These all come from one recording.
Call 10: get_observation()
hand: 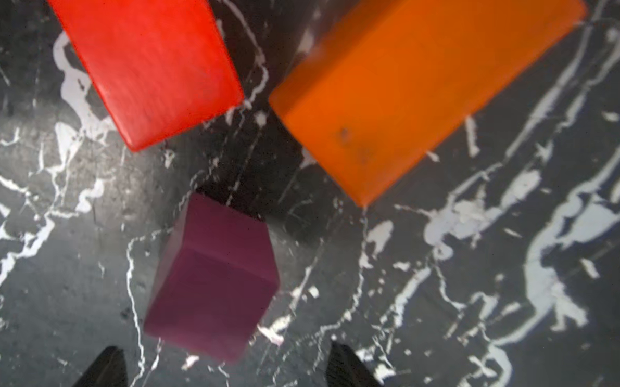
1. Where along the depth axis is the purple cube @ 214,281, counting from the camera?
approx. 3.5 in
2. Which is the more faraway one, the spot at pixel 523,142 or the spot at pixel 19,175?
the spot at pixel 523,142
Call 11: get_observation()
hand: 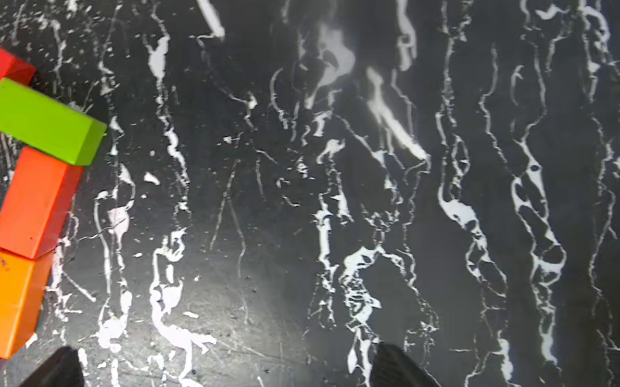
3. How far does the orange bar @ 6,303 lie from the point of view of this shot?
approx. 7.3 in
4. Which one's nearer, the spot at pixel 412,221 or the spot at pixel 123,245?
the spot at pixel 123,245
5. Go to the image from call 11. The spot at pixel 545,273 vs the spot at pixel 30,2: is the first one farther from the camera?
yes
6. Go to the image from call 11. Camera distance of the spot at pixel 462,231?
approx. 11.4 in
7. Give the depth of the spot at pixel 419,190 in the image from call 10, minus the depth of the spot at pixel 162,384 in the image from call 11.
-4.4 in
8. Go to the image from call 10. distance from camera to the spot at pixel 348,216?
approx. 5.0 in
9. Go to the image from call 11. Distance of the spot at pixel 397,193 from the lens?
approx. 10.8 in
